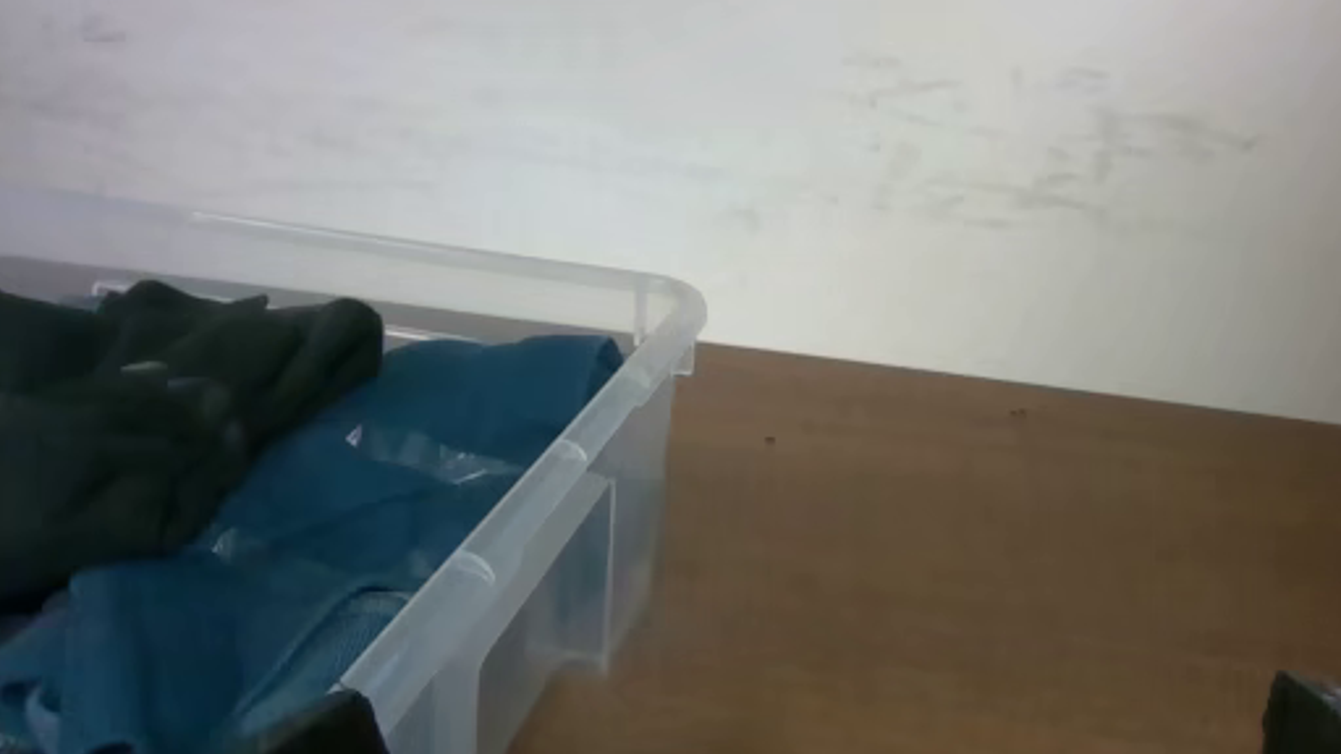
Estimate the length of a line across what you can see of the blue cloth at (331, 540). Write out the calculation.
Actual size ≈ 20.3 cm
Endpoints: (55, 737), (612, 341)
Size in the image = √((612 − 55)² + (737 − 341)²) = 683 px
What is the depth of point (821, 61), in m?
0.547
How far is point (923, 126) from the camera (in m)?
0.560
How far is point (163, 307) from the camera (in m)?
0.314
